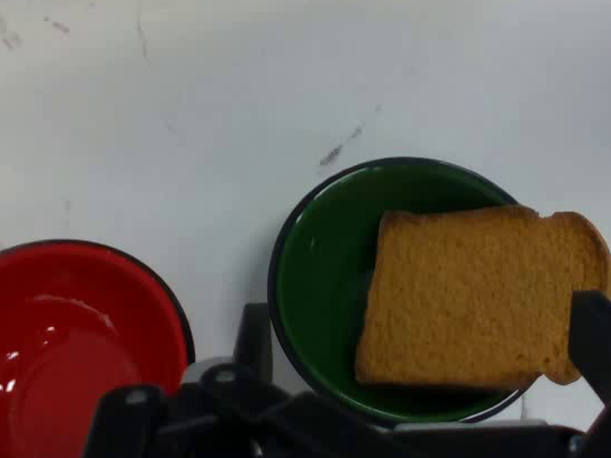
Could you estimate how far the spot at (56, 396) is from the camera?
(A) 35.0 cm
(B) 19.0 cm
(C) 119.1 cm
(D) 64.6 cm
A
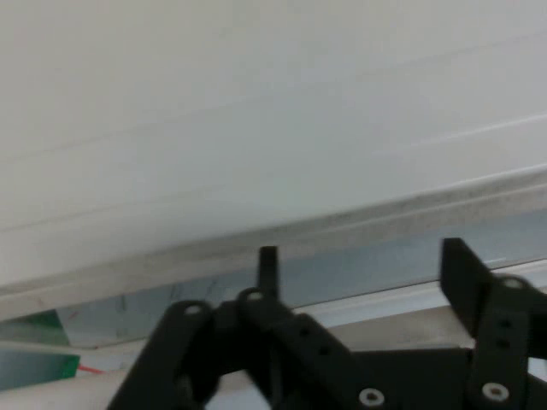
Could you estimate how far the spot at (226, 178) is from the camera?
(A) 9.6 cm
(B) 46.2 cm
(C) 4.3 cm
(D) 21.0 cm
D
